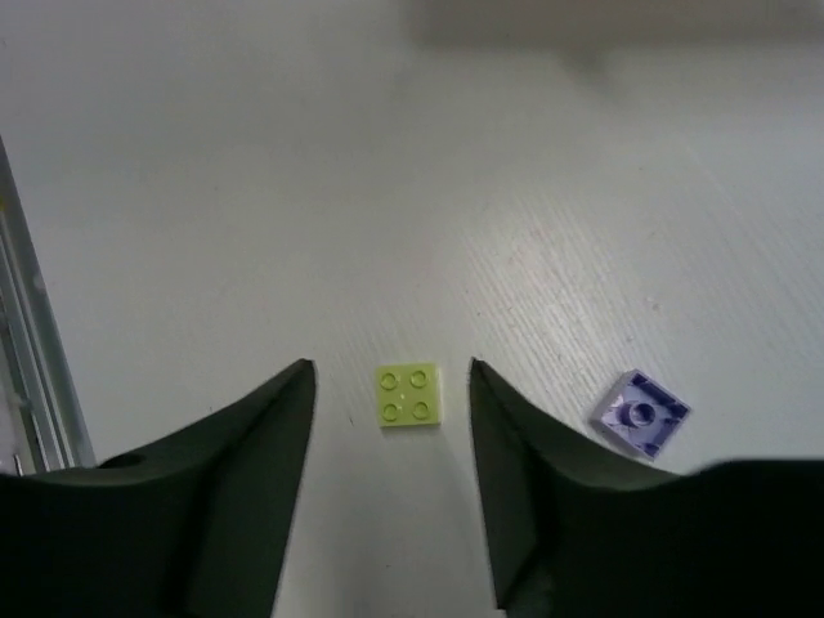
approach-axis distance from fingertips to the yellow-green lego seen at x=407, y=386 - 2.3 in.
